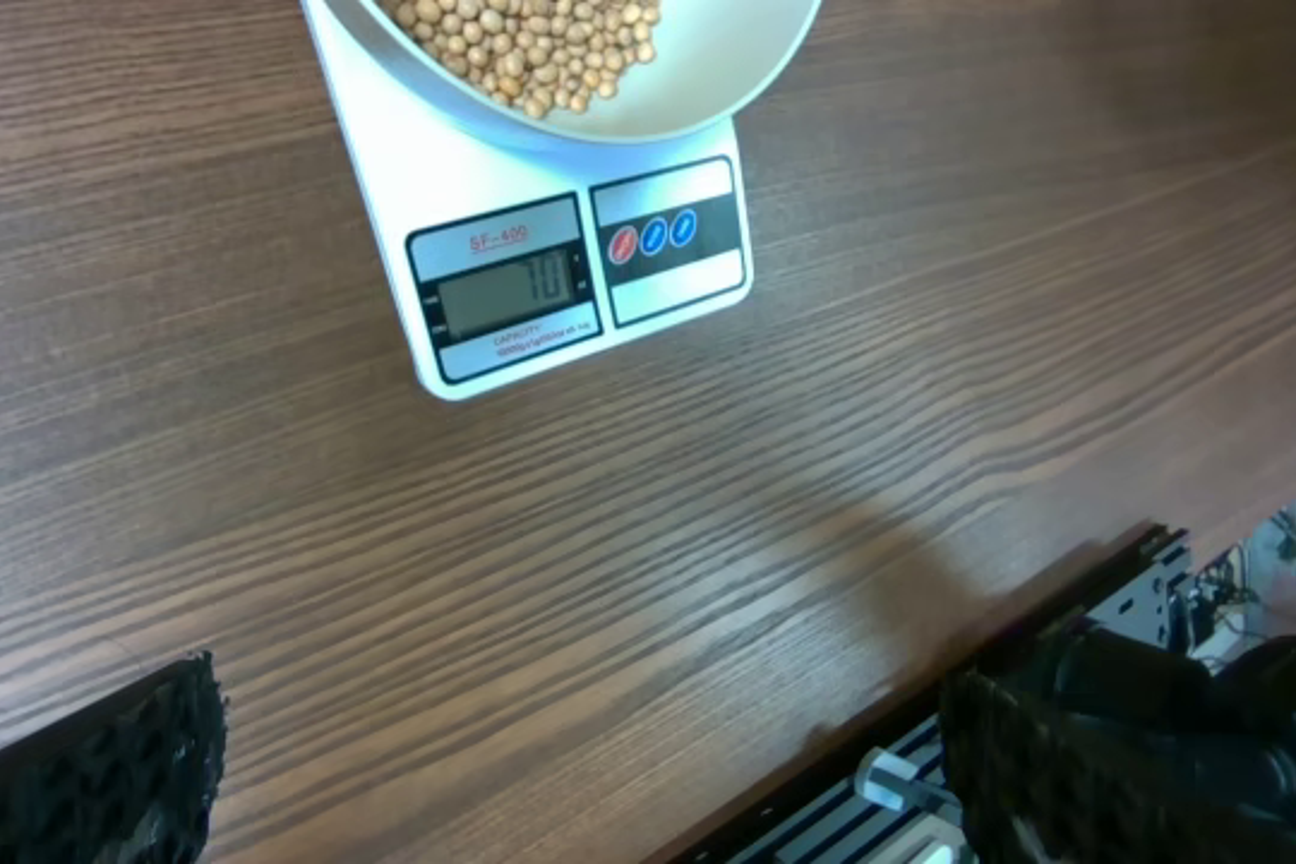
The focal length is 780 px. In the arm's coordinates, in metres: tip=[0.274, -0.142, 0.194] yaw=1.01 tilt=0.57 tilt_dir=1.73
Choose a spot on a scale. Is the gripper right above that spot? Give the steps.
Scale: at (565, 248)
Spot straight below the gripper: (348, 475)
Error right in the image ≈ 0.077 m
Error up in the image ≈ 0.085 m
Image right, in the arm's axes = (cos(yaw), sin(yaw)) = (cos(1.01), sin(1.01)) = (0.532, 0.847)
Image up, in the arm's axes = (-sin(yaw), cos(yaw)) = (-0.847, 0.532)
Move = error right * image right + error up * image up = 0.077 * (0.532, 0.847) + 0.085 * (-0.847, 0.532) = (-0.031, 0.110) m
Target = tip + move = (0.274, -0.142) + (-0.031, 0.110) = (0.243, -0.032) m
Length of the move = sqrt((-0.031)^2 + 0.110^2) = 0.114 m
Lined up (within 0.02 m)? 0.114 >= 0.02, so no
